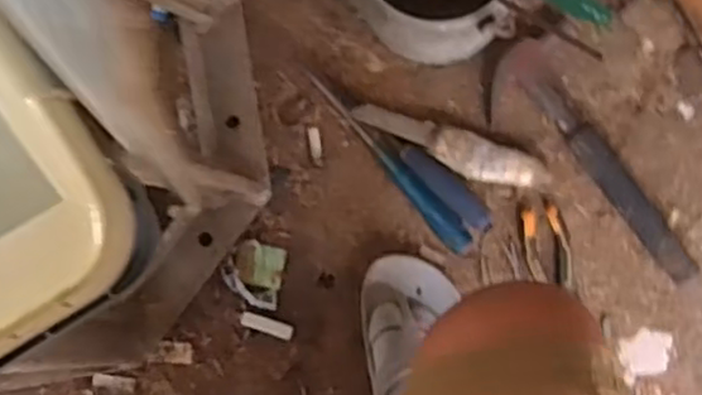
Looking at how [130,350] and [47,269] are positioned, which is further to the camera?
[130,350]

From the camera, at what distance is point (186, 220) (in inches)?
31.84

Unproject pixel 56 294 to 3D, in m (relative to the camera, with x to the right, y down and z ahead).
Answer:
(-0.114, 0.039, 0.334)

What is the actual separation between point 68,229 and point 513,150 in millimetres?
545

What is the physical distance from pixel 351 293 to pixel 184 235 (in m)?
0.175

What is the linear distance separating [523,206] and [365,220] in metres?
0.167

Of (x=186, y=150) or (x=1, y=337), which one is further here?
(x=186, y=150)

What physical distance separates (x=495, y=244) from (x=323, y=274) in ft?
0.600

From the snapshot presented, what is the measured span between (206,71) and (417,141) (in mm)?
218

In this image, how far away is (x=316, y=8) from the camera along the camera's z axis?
852 mm

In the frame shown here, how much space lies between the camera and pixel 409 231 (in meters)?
0.830

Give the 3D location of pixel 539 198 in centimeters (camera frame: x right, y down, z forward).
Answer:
(20.0, 0.1, 81.2)

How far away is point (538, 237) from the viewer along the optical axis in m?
0.816

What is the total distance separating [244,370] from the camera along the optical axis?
32.66 inches

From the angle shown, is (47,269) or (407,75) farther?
(407,75)

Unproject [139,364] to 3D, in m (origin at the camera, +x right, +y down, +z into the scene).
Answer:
(-0.203, 0.166, 0.816)

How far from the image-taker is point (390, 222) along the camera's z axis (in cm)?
83.1

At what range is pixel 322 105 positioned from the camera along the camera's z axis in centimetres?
83.9

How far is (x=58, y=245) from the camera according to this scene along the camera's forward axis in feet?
1.099

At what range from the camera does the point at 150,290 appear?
2.650 feet

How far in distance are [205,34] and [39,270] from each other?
520 mm
